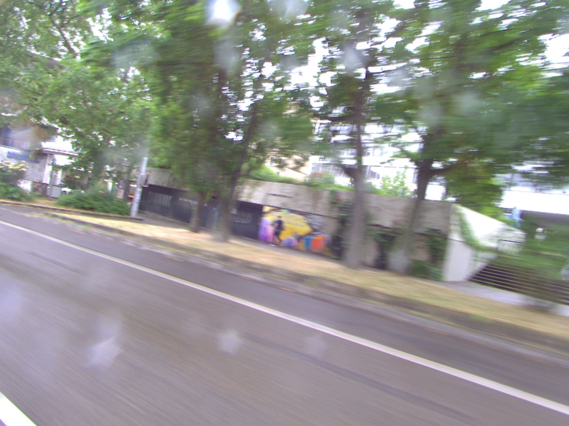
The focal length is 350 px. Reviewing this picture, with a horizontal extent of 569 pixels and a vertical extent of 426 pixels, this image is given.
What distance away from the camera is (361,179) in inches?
376

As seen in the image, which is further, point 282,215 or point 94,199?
point 94,199

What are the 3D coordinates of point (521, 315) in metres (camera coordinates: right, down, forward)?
(4.69, 1.96, 6.65)

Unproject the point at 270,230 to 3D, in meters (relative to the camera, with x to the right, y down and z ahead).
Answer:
(-0.88, 1.06, 22.49)

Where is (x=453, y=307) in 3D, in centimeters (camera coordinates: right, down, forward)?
(335, 181, 673)

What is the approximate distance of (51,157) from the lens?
45.5m

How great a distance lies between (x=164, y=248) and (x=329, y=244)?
10279 mm

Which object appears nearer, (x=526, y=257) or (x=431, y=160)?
(x=526, y=257)

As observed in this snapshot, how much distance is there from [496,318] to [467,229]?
10497 mm

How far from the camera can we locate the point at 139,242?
1170 centimetres

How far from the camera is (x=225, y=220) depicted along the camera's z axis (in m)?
14.7

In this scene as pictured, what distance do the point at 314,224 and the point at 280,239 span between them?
229cm

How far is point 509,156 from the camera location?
26.2ft

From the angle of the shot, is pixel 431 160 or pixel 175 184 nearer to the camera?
pixel 431 160

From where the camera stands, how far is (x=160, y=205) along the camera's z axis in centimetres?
3579

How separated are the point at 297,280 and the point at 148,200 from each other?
32938 mm

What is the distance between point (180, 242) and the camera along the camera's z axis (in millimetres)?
11703

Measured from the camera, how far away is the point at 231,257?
10017 millimetres

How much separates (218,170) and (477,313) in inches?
425

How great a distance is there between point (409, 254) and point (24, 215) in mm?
16312

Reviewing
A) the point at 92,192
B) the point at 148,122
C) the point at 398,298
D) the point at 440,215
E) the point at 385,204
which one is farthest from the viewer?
the point at 92,192

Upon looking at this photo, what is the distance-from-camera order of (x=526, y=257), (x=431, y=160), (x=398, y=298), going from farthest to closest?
1. (x=431, y=160)
2. (x=526, y=257)
3. (x=398, y=298)

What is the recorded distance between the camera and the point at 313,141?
9.47m
